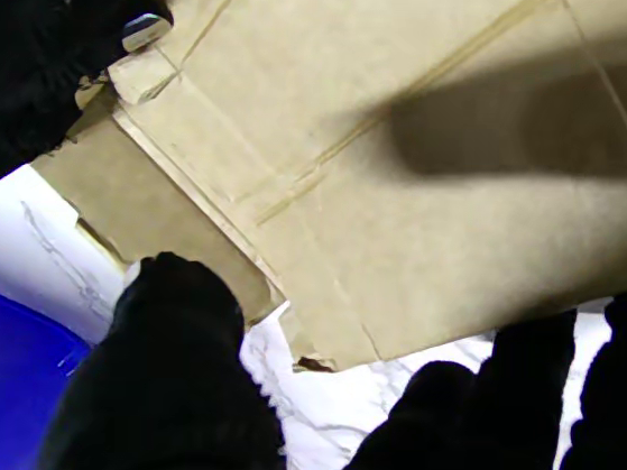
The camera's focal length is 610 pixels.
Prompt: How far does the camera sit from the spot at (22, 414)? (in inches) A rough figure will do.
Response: Somewhere near 12 in.

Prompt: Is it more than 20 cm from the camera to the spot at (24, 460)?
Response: yes

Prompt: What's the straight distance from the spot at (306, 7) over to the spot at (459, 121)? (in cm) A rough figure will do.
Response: Somewhere around 4 cm.

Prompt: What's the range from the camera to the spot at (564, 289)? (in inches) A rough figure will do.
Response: I'd estimate 5 in.

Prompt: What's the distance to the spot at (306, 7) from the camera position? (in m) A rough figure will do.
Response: Approximately 0.13 m.

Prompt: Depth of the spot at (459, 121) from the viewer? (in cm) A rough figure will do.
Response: Somewhere near 12 cm.

